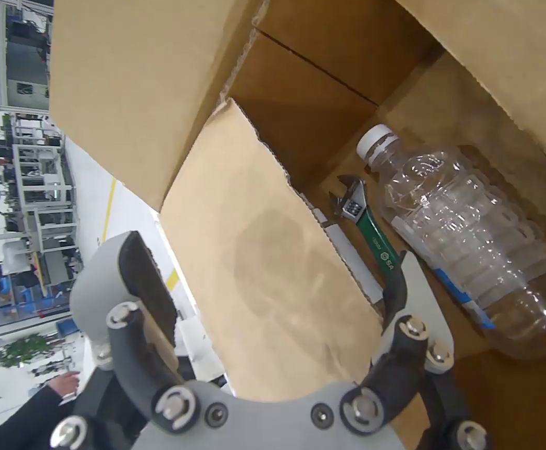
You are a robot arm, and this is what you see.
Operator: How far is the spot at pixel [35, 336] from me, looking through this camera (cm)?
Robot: 461.2 centimetres
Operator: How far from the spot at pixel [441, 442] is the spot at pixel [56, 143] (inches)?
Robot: 223.6 inches
